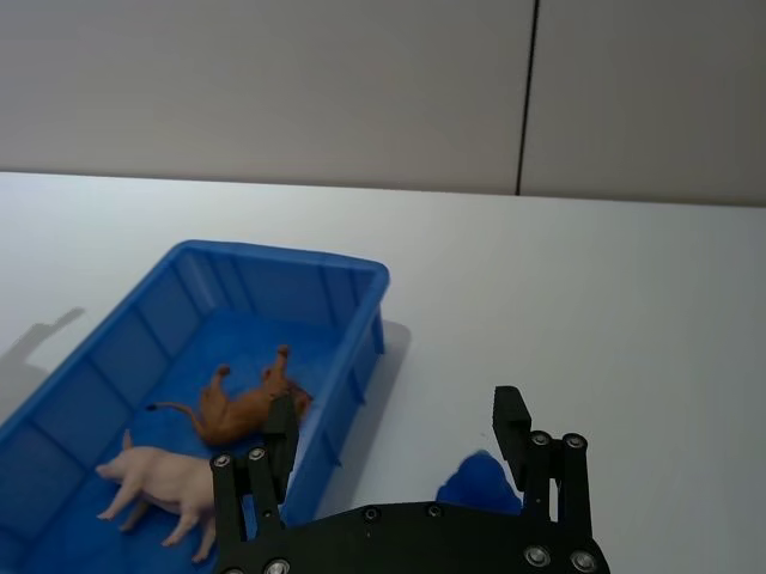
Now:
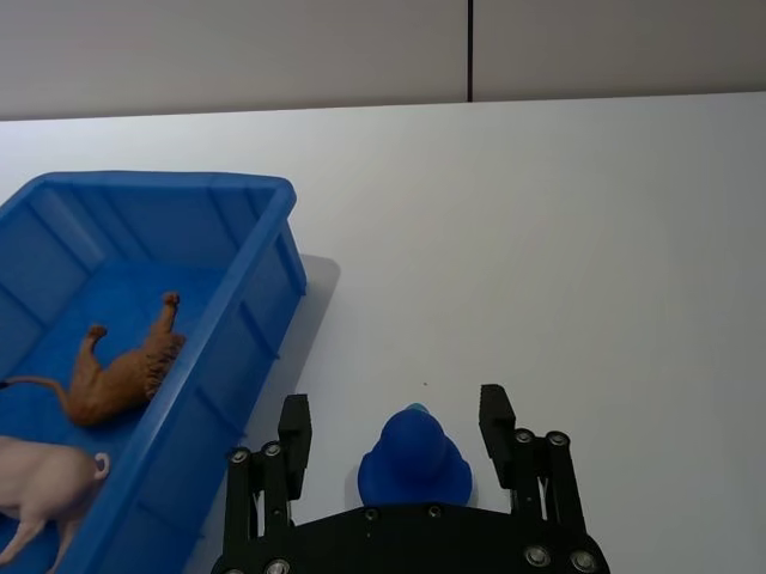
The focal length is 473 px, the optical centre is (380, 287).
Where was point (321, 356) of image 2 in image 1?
[397, 406]
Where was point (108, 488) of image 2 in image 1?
hidden
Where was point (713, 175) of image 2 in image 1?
[725, 280]
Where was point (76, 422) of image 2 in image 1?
[208, 442]
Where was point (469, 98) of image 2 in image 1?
[517, 192]
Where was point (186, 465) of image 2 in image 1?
[308, 483]
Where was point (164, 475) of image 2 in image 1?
[298, 488]
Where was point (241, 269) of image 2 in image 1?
[352, 336]
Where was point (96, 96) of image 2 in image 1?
[200, 162]
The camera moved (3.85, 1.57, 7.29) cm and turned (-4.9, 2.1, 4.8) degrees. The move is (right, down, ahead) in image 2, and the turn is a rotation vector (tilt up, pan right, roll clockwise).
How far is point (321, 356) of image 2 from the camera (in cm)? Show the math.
Same point in image 1: (397, 406)
Lens distortion: small
Corrected for the turn = (397, 406) rotated by (4.9, -2.1, -4.8) degrees = (388, 363)
Disparity in x = 388 − 321 = 67 px
Pixels from centre = 388 − 380 = 8 px
Depth = (focal length × move right − pixels from centre × move ahead) ÷ disparity = (473 × 3.85 − 8 × 7.29) ÷ 67 = (1821.05 − 58.32) ÷ 67 = 1762.73 ÷ 67 = 26.3 cm
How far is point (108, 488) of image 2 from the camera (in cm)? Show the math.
Same point in image 1: hidden, so can't triangulate
Depth ≈ 15.3 cm
